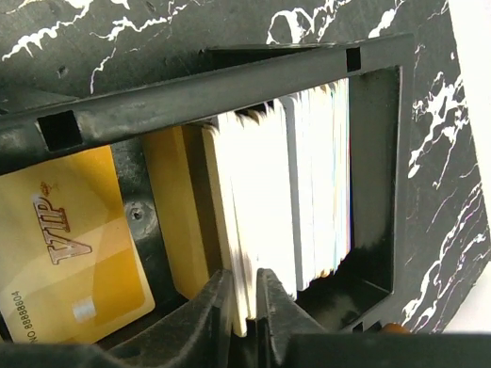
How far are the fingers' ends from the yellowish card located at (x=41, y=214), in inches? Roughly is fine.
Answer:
3 in
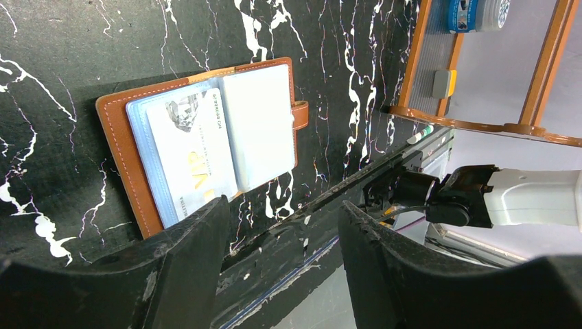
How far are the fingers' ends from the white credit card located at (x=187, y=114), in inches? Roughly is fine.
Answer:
3 in
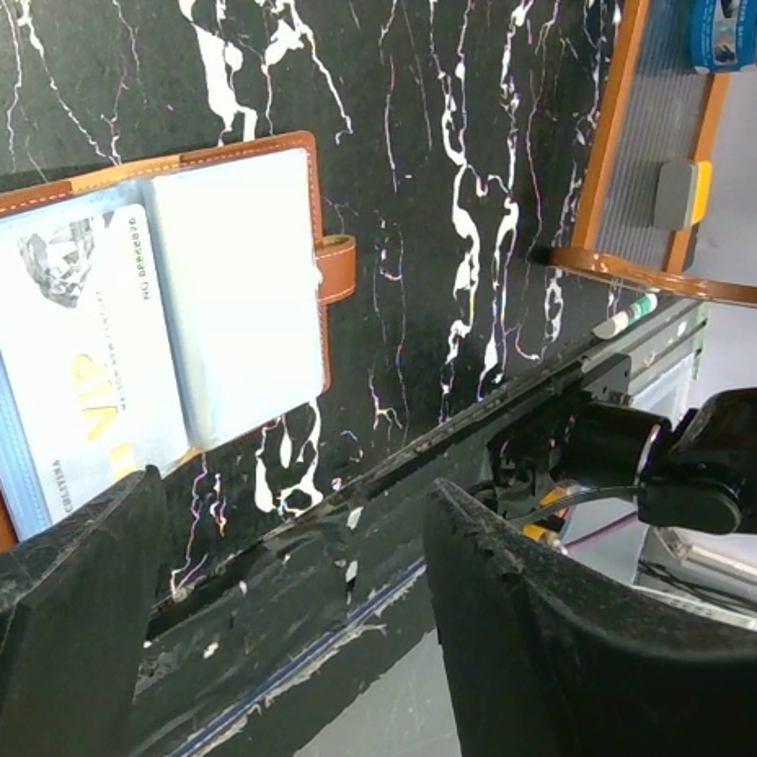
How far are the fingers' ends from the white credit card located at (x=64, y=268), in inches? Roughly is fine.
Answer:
4 in
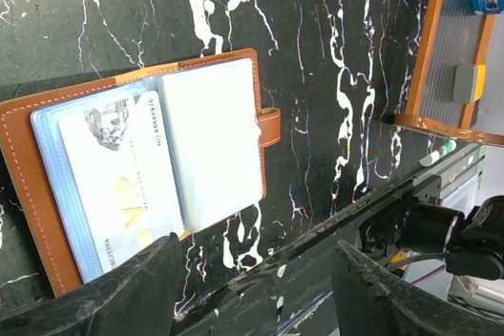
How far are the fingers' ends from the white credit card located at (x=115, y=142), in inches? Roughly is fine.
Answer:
4 in
